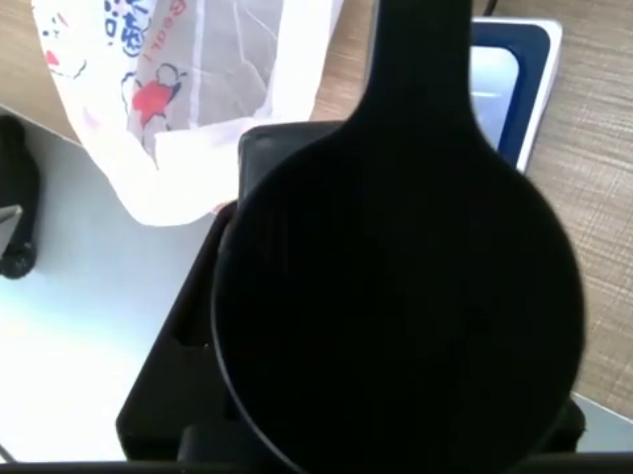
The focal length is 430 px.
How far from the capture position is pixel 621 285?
270 millimetres

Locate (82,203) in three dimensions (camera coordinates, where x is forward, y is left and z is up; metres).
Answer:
(1.337, 0.764, 0.111)

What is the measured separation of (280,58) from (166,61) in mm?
146

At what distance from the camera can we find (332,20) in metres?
0.30

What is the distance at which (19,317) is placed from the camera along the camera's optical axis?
1.55m

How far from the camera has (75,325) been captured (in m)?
1.41

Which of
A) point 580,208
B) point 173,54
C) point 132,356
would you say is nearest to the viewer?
point 580,208

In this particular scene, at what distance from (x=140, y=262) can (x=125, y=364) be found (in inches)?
13.51

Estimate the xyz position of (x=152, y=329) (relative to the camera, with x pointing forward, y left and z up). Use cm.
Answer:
(126.9, 50.0, -28.2)

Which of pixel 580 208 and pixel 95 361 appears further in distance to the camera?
pixel 95 361

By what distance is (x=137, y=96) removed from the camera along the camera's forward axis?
0.40m

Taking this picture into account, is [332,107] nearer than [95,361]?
Yes

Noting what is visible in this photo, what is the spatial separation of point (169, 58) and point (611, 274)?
38.8cm

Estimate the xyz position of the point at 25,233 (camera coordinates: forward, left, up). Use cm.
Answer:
(147.3, 106.1, 1.2)

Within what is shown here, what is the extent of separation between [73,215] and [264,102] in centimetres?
126.8

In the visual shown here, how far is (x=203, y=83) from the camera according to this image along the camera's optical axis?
38.1cm

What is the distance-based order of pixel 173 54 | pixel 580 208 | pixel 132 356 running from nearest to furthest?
pixel 580 208
pixel 173 54
pixel 132 356

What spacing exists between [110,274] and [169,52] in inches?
43.27

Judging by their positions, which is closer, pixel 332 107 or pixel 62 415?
pixel 332 107

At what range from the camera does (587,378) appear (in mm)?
276

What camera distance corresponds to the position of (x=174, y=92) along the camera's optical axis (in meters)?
0.39

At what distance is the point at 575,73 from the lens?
0.897 feet

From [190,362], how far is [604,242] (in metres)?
0.28
